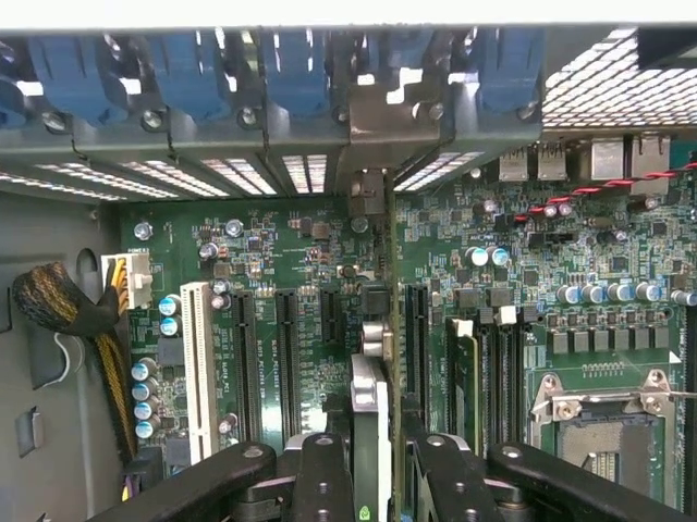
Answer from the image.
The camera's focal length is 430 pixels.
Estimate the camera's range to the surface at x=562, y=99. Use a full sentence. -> From where the picture was taken, the surface at x=562, y=99 is about 0.136 m away.
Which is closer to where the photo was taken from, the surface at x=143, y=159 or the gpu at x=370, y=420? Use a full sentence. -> Looking at the surface at x=143, y=159 and the gpu at x=370, y=420, what sits nearer the lens is the surface at x=143, y=159.
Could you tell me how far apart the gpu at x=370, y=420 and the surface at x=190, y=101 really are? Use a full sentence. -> distance from the gpu at x=370, y=420 to the surface at x=190, y=101 is roughly 0.097 m
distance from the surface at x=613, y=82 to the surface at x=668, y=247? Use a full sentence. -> Going straight from the surface at x=613, y=82 to the surface at x=668, y=247 covers 0.134 m.
